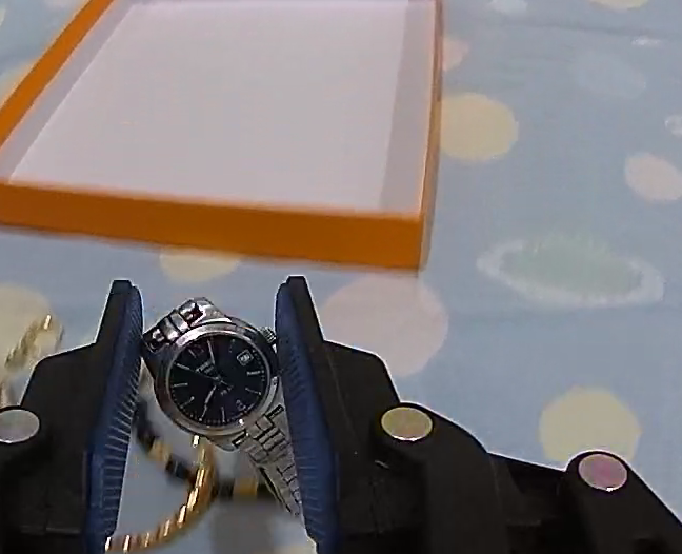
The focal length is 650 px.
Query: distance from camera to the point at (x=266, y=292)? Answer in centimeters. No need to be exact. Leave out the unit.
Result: 25
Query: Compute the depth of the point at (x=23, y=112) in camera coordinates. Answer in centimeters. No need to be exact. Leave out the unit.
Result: 29
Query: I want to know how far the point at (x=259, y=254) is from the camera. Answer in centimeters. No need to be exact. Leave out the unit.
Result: 25
